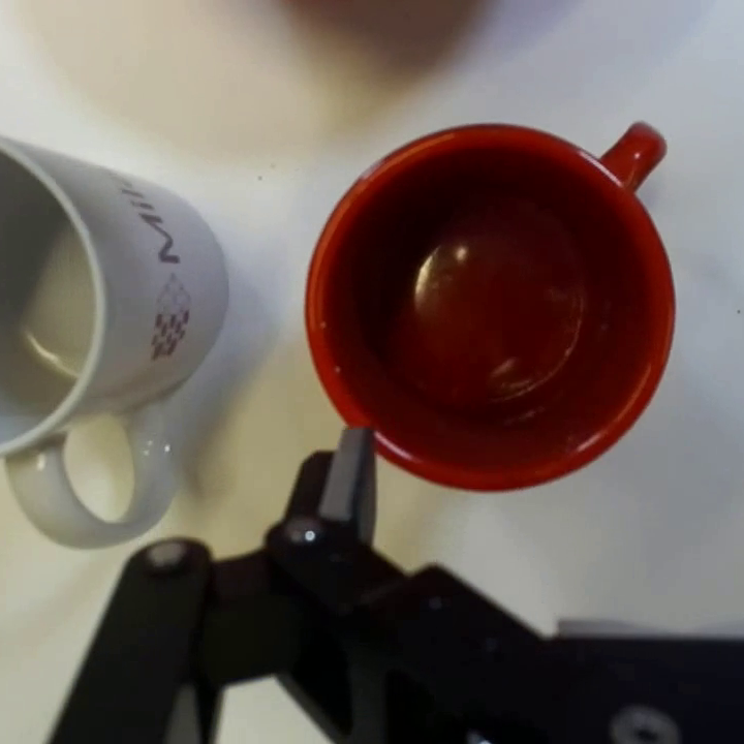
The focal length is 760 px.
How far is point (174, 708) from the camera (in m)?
0.08
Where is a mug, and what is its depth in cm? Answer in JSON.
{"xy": [488, 299], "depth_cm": 26.6}
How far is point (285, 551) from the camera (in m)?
0.11
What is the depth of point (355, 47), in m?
0.26
